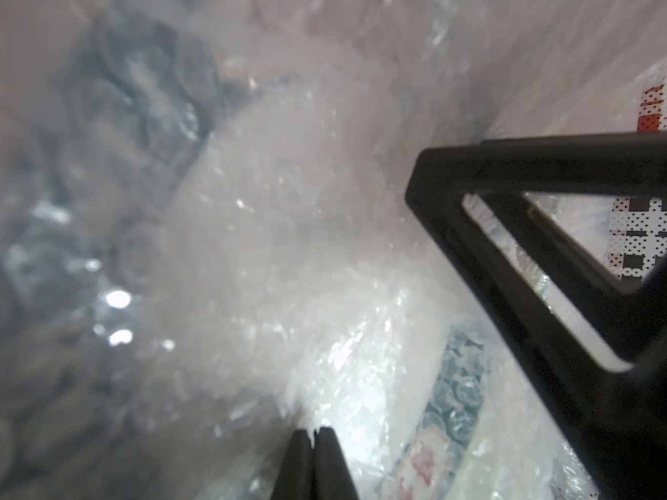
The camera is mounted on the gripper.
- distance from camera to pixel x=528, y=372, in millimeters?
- Looks like 82 mm.
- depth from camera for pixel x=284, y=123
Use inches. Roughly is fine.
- Depth: 3 in.
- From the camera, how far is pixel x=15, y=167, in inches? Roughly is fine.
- The depth is 2 in.
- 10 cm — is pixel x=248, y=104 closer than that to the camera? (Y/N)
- Y
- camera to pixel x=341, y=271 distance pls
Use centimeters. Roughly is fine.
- The depth is 10 cm.
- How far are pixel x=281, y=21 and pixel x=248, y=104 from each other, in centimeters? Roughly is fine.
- Roughly 2 cm in a straight line.
